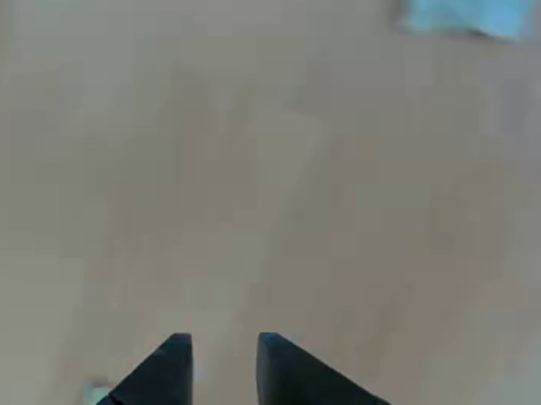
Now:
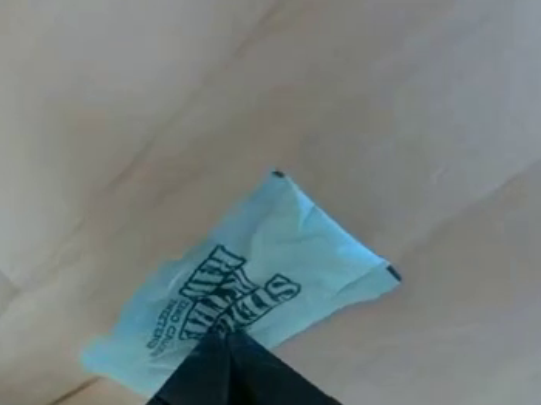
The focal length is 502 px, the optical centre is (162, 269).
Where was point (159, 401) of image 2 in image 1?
on the gripper
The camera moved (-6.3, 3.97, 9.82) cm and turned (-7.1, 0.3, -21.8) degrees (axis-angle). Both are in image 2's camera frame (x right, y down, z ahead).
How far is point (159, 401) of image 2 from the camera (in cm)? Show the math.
In image 1: it moves with the camera, so can't triangulate
Estimated depth ≈ 7.3 cm
